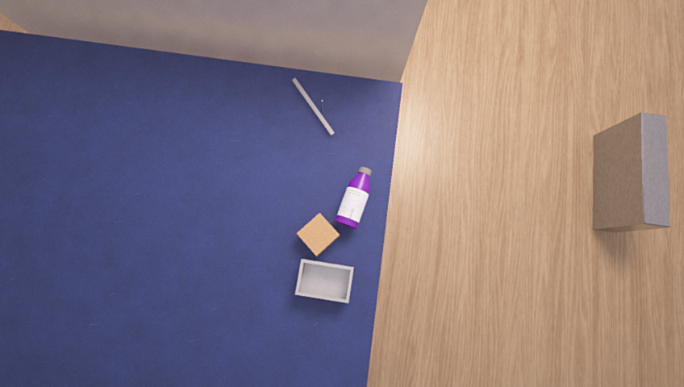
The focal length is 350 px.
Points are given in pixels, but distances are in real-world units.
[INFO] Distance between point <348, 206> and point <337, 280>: 17 centimeters
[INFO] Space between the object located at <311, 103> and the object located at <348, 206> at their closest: 11 centimeters
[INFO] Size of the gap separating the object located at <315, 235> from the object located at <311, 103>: 20 centimeters
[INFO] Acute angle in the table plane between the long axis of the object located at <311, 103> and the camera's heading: 35°
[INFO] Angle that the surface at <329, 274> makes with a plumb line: 90°
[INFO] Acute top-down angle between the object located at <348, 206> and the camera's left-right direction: 70°
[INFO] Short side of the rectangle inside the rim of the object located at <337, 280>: 6 centimeters
